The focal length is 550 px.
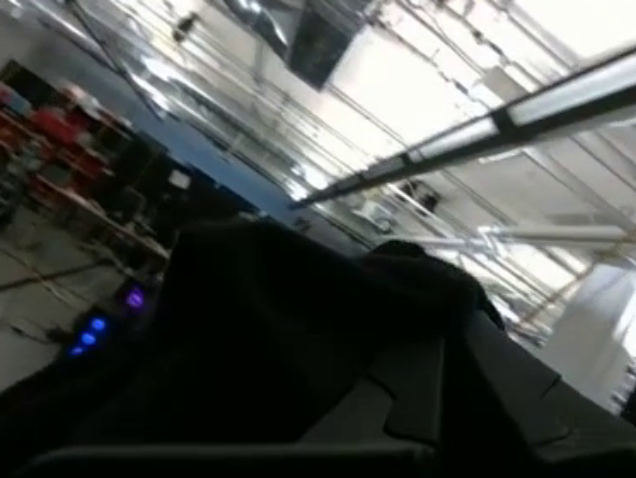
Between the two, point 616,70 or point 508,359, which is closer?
point 508,359

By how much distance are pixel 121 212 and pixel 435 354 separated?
17.543 feet

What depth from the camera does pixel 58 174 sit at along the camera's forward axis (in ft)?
16.597

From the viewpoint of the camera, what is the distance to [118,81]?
514.2 centimetres

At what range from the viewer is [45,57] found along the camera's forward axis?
5.006 m

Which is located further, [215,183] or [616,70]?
[215,183]

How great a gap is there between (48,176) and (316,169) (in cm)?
227.9

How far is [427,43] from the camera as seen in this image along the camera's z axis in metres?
2.992

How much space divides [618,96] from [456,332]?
1559 mm

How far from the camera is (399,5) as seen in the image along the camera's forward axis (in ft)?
9.355

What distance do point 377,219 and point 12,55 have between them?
11.134 ft

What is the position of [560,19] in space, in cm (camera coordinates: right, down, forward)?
(102.1, -92.7, 220.0)

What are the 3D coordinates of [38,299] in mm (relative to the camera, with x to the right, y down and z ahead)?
(-2090, 458, 4488)

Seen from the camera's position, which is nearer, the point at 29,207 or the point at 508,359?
the point at 508,359

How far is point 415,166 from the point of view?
3023 millimetres

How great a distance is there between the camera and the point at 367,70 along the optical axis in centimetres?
364.4

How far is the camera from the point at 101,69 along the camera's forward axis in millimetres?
5119

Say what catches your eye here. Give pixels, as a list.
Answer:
- cloth [323, 314]
